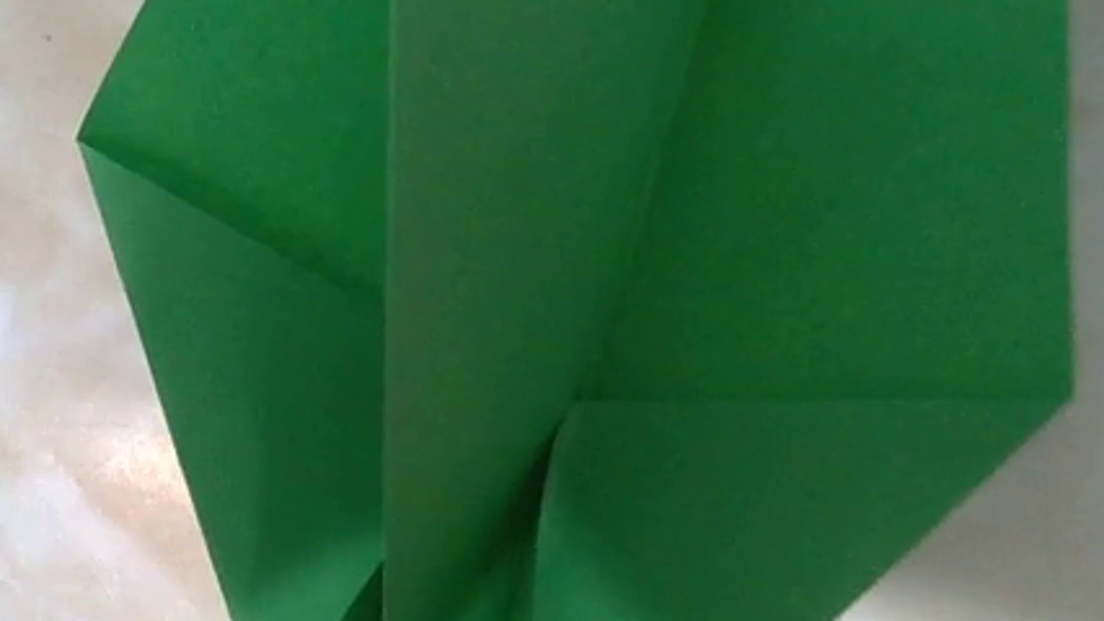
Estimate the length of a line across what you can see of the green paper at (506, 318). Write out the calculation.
Physical size: about 9.3 cm
Opposite edges: (138, 324), (1069, 310)
Apparent size = sqrt((1069 - 138)^2 + (324 - 310)^2) = 931 px
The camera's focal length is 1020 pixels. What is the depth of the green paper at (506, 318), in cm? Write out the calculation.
Distance from the camera = focal length * physical size / apparent size = 1020 * 9.3 / 931 = 10.2 cm
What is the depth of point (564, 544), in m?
0.118
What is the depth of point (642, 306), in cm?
11.6
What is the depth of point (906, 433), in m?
0.104
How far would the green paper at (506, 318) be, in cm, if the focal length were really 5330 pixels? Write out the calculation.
Distance from the camera = focal length * physical size / apparent size = 5330 * 9.3 / 931 = 53.2 cm
